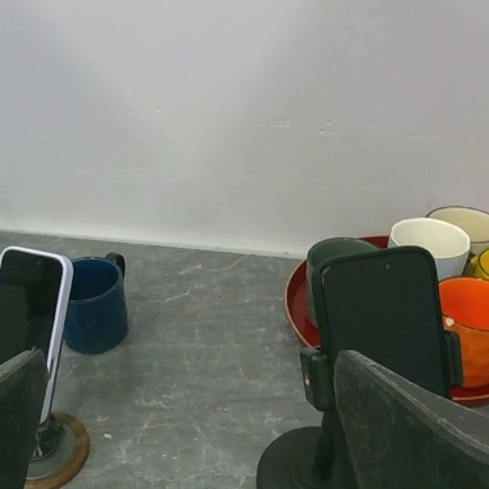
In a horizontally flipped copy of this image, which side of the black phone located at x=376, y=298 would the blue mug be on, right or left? right
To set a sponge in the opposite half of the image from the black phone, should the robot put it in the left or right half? left
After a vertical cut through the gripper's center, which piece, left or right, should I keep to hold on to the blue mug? left
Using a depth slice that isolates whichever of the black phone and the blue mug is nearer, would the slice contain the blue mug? no
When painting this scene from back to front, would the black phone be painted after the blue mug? yes
